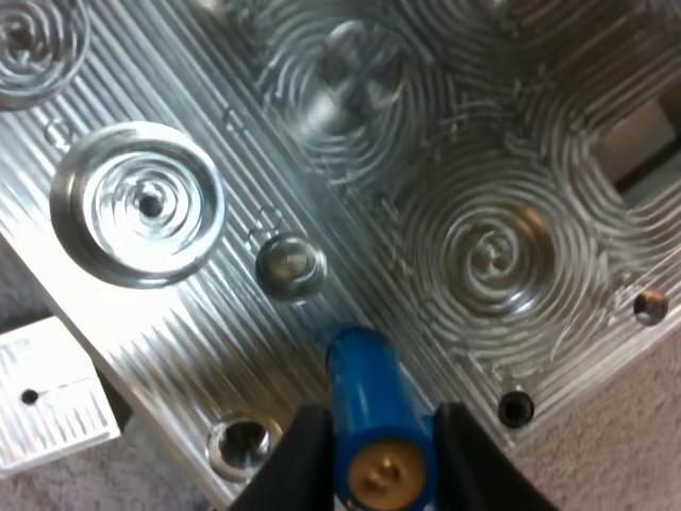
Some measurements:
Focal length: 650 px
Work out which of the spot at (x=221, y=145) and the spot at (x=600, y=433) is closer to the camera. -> the spot at (x=221, y=145)
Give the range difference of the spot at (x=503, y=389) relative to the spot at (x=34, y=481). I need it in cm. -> around -3.9 centimeters
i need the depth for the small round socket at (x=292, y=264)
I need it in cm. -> around 16.5 centimeters
